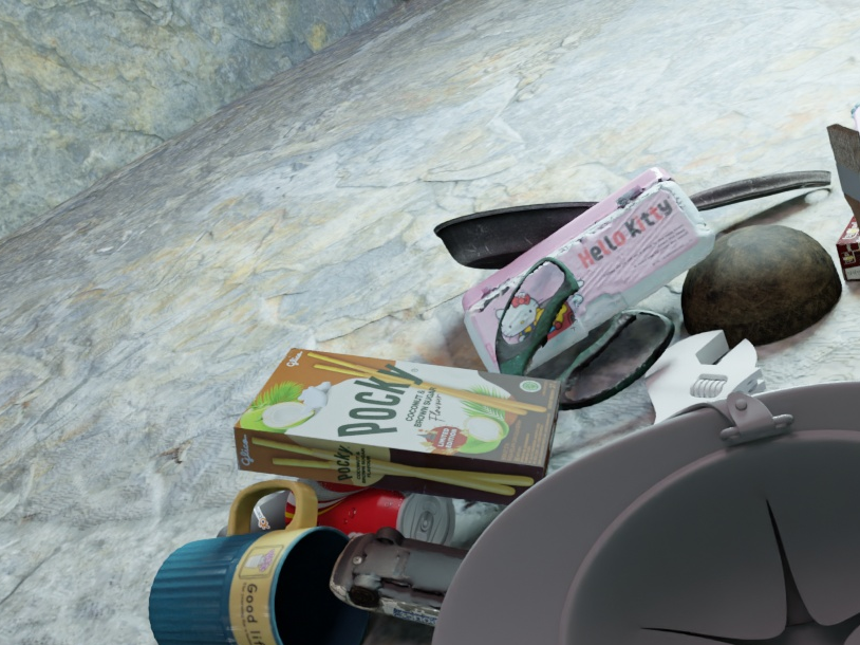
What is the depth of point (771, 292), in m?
0.70
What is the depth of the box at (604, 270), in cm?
76.5
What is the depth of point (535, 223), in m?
0.84
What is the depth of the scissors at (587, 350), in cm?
68.4
